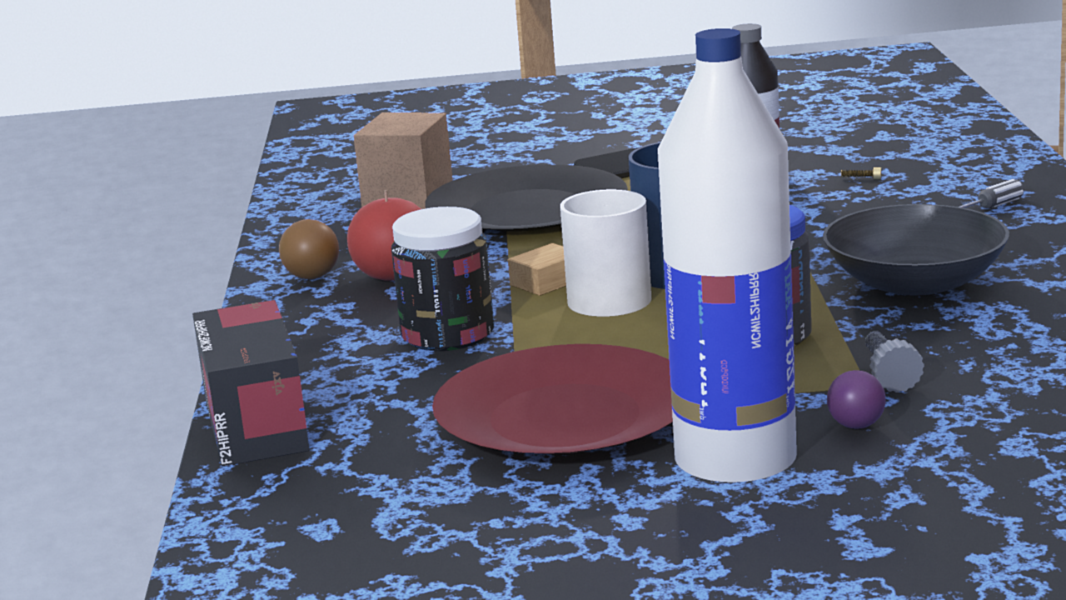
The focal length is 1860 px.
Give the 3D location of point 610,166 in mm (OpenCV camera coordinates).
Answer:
(83, -144, 2003)

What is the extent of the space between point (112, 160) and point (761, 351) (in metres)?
4.534

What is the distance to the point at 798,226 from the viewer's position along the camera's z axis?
1.490m

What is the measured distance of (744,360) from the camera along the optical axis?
4.190 feet

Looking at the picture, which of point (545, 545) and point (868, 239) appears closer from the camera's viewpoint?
point (545, 545)

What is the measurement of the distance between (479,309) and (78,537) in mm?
1930

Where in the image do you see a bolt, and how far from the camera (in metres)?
(894, 362), 1.419 metres

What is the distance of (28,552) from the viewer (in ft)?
10.684

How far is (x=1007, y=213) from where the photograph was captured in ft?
5.871

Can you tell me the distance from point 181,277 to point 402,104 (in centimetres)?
230.4

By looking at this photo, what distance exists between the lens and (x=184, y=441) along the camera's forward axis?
3.643m

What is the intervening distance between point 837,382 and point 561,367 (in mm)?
239

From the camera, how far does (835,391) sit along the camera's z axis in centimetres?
136.1

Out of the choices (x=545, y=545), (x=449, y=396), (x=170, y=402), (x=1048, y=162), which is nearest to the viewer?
(x=545, y=545)

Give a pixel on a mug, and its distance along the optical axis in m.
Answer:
(606,252), 1.599 m

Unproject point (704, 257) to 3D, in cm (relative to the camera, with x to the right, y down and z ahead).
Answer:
(11.5, -2.8, 125.4)

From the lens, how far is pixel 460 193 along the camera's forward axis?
1.943 metres

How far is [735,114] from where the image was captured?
1.231 metres

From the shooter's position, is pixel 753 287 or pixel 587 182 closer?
pixel 753 287
